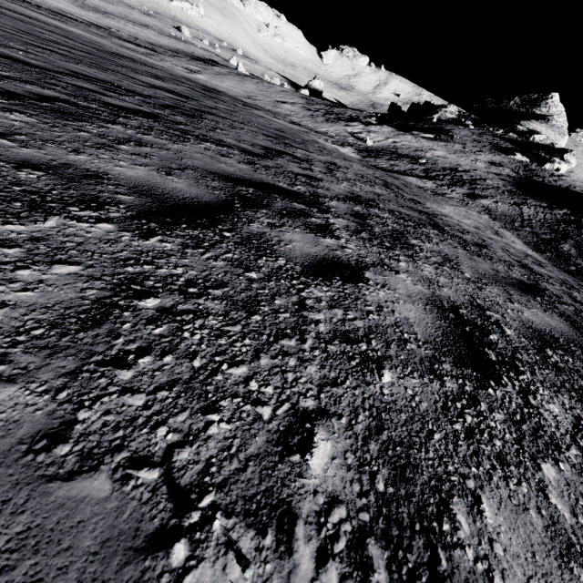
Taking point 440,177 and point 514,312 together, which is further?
point 440,177

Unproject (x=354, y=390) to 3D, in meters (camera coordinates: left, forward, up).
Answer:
(-0.26, 1.20, -0.41)

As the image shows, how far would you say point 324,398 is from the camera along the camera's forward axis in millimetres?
1104

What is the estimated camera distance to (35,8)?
21391mm

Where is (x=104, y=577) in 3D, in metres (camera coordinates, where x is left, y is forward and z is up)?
(0.35, 0.54, -0.53)

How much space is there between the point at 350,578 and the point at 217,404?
54cm

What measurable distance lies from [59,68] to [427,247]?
7830mm

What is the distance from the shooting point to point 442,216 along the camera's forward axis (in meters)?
8.92

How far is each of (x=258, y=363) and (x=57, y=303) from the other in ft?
2.43

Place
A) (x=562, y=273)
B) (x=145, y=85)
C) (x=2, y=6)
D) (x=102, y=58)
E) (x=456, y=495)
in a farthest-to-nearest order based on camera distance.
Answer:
(x=2, y=6) > (x=102, y=58) > (x=562, y=273) > (x=145, y=85) > (x=456, y=495)

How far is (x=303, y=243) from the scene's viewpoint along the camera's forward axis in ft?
8.01

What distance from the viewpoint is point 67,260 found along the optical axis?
4.06 feet

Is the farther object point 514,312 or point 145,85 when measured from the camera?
point 145,85

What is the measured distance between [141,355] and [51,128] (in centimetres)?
282

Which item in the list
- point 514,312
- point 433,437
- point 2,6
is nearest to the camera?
point 433,437

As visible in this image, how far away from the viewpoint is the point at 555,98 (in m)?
55.8

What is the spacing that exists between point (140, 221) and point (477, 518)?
2.04m

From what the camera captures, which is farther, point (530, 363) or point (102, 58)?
point (102, 58)

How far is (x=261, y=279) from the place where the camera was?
1.69m

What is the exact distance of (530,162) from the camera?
35.3m

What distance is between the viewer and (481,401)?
146 centimetres

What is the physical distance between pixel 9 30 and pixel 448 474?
534 inches

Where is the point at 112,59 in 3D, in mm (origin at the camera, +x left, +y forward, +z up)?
(7306, 11898, 9463)
